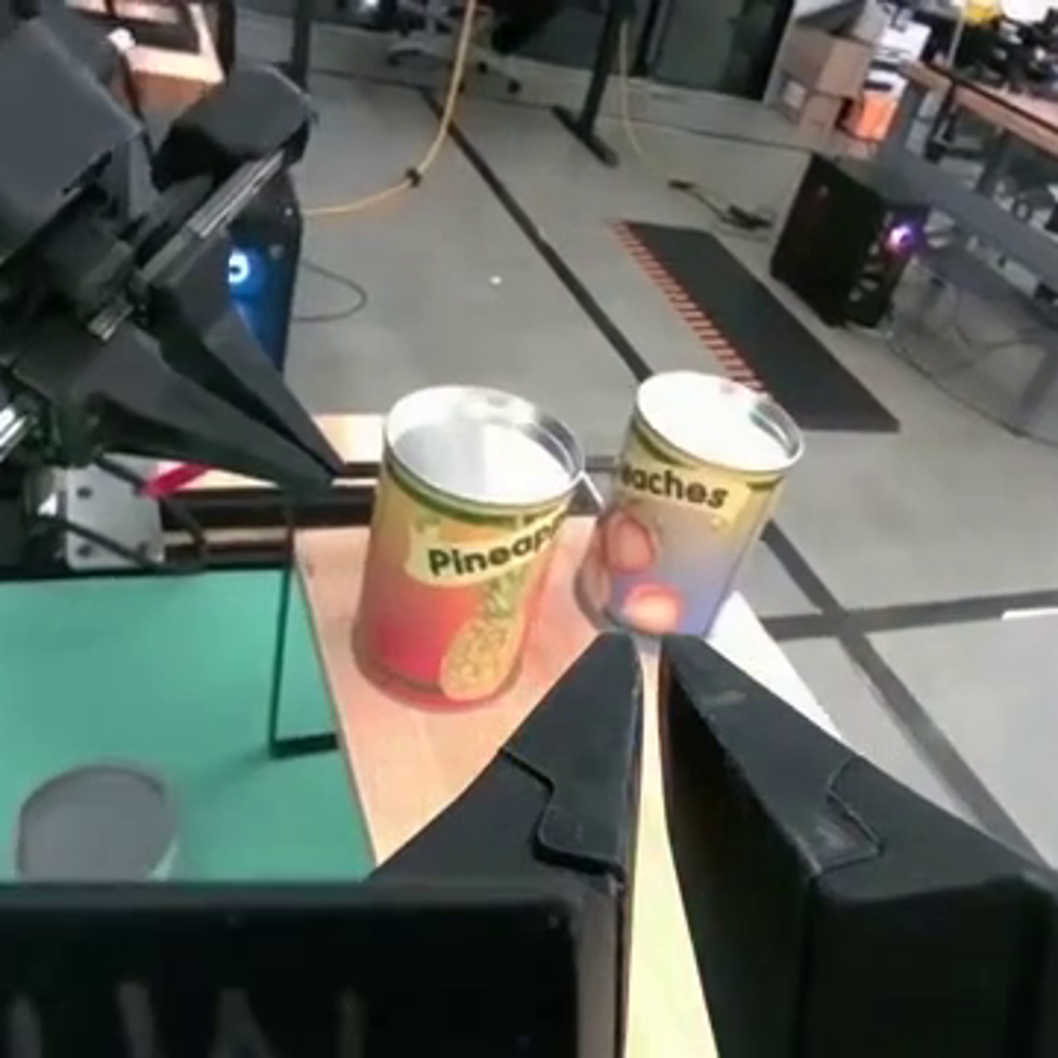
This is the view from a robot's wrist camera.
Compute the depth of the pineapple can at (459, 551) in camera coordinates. Approximately 313 millimetres
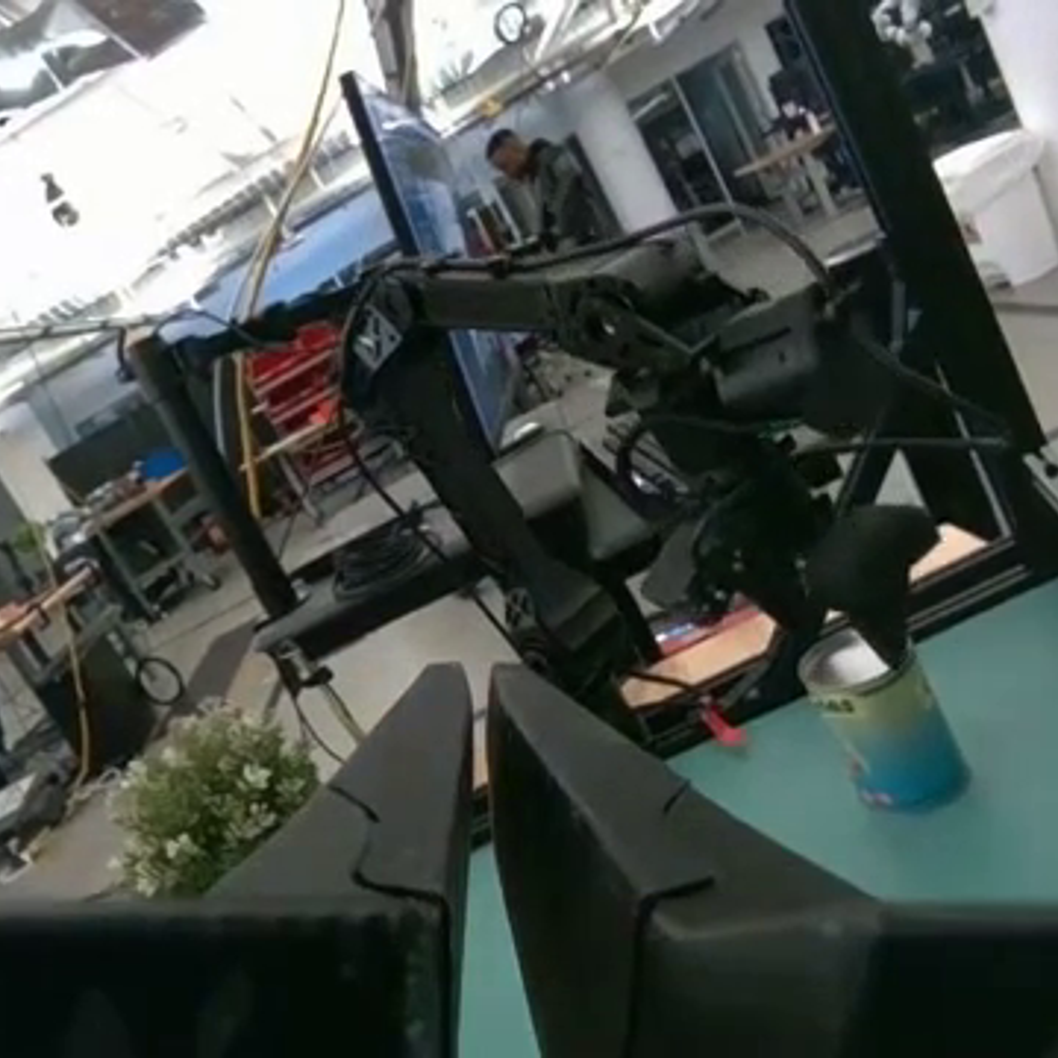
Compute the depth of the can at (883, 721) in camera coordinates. Approximately 565 millimetres
